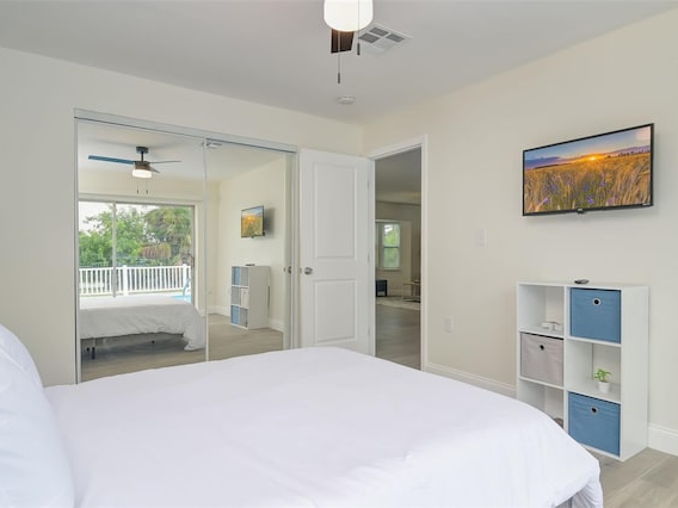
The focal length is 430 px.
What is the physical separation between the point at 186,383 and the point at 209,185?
262 centimetres

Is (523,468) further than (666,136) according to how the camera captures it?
No

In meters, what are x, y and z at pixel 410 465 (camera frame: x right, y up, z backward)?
(0.18, -0.54, -1.08)

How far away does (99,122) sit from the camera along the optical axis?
342 cm

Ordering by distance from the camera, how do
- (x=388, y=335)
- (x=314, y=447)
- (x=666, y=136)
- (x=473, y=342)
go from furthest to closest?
(x=388, y=335)
(x=473, y=342)
(x=666, y=136)
(x=314, y=447)

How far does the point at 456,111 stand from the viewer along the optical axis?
12.4 ft

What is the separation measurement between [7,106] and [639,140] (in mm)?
4162

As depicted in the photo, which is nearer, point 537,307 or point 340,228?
point 537,307

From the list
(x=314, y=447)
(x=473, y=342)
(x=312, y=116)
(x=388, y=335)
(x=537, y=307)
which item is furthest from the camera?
(x=388, y=335)

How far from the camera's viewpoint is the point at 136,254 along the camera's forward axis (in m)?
3.76

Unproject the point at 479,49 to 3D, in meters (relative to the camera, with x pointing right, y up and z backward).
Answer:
(0.98, 1.43, -2.98)

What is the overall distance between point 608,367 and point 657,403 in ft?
1.00

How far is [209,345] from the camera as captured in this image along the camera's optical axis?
4.04 metres

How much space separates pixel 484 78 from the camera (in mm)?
3484

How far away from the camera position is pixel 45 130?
3.20 metres

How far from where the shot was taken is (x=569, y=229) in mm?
2953

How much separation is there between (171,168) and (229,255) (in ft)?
3.10

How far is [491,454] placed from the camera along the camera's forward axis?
122 cm

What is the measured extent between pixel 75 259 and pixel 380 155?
302cm

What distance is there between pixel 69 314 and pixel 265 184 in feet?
6.72

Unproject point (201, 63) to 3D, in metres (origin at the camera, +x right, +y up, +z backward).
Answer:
(-1.04, 1.44, -3.26)

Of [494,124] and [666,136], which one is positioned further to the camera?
[494,124]

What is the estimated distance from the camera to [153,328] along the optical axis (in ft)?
12.6
